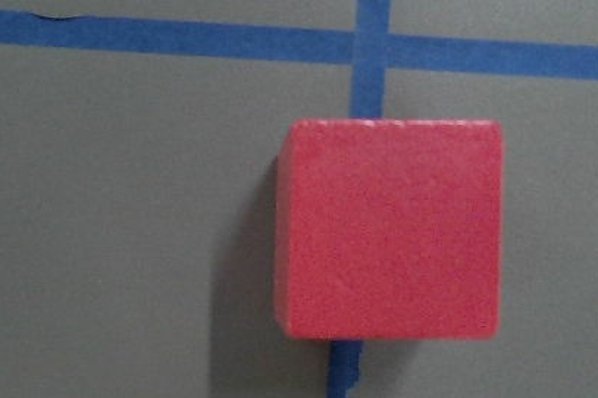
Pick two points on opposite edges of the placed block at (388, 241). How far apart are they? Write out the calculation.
Real size: about 5.1 cm
Edge pixels: (387, 338), (390, 119)
Size in the image = sqrt((390 - 387)^2 + (338 - 119)^2) = 219 px
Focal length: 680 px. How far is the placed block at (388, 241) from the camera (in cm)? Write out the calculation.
Distance = focal length * real size / size in the image = 680 * 5.1 / 219 = 15.8 cm
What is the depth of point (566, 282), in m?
0.20
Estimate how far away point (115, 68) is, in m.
0.21
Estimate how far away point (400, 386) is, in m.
0.21
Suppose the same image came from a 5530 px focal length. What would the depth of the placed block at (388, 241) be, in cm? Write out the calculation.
Distance = focal length * real size / size in the image = 5530 * 5.1 / 219 = 128.8 cm
